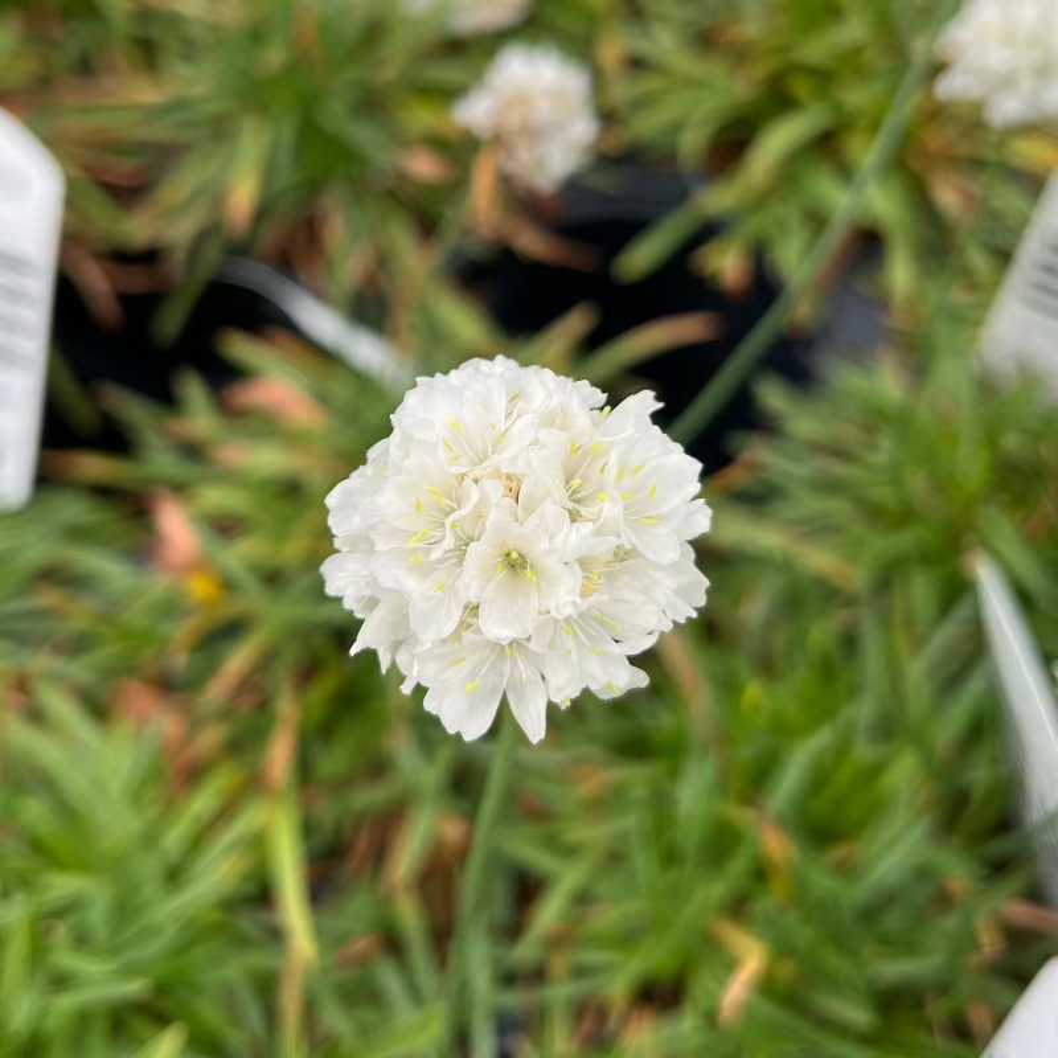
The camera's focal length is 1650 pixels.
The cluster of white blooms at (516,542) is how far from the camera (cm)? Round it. Roughly 11 cm.
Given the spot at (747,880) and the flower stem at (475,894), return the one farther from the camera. Probably the spot at (747,880).
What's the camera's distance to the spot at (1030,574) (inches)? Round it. About 7 in from the camera.
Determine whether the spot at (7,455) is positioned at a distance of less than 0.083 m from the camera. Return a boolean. false
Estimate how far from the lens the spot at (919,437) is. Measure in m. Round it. 0.18 m, roughly.
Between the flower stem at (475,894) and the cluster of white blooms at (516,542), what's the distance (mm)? Somewhere around 42 mm.
